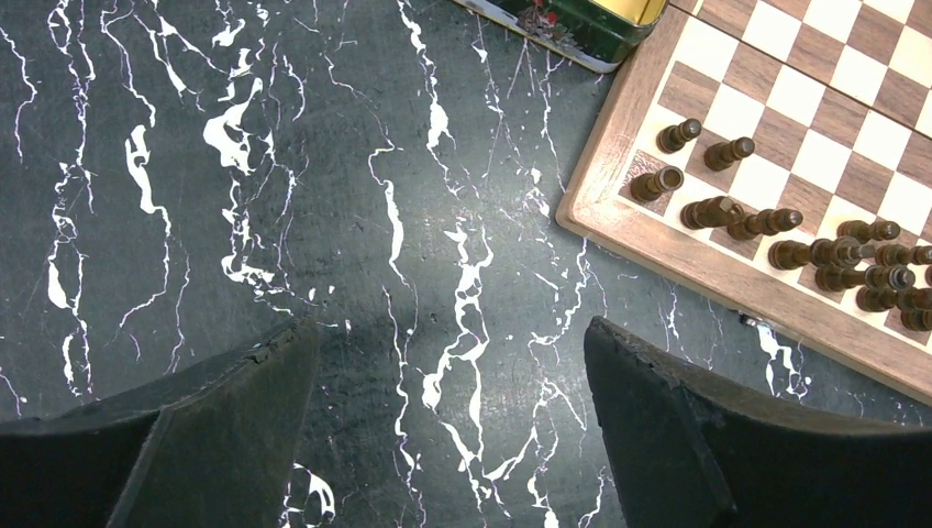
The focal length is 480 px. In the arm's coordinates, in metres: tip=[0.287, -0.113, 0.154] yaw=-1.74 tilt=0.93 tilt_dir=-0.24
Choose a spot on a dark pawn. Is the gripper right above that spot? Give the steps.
Dark pawn: at (677, 134)
Spot straight below the gripper: (432, 309)
Offset right in the picture ~ 0.133 m
Offset up in the picture ~ 0.097 m
Picture right, in the arm's axes = (cos(yaw), sin(yaw)) = (cos(-1.74), sin(-1.74)) = (-0.168, -0.986)
Picture up, in the arm's axes = (-sin(yaw), cos(yaw)) = (0.986, -0.168)
Move = offset right * picture right + offset up * picture up = 0.133 * (-0.168, -0.986) + 0.097 * (0.986, -0.168) = (0.073, -0.147) m
Target = tip + move = (0.287, -0.113) + (0.073, -0.147) = (0.360, -0.260) m
Distance to move = sqrt(0.073**2 + (-0.147)**2) = 0.164 m
Lined up (within 0.02 m)? 0.164 >= 0.02, so no
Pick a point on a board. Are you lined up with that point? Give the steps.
Board: at (840, 164)
Spot straight below the gripper: (432, 309)
Offset right in the picture ~ 0.246 m
Offset up in the picture ~ 0.088 m
Picture right, in the arm's axes = (cos(yaw), sin(yaw)) = (cos(-1.74), sin(-1.74)) = (-0.168, -0.986)
Picture up, in the arm's axes = (-sin(yaw), cos(yaw)) = (0.986, -0.168)
Move = offset right * picture right + offset up * picture up = 0.246 * (-0.168, -0.986) + 0.088 * (0.986, -0.168) = (0.045, -0.257) m
Target = tip + move = (0.287, -0.113) + (0.045, -0.257) = (0.332, -0.370) m
Distance to move = sqrt(0.045**2 + (-0.257)**2) = 0.261 m
Lined up (within 0.02 m)? 0.261 >= 0.02, so no
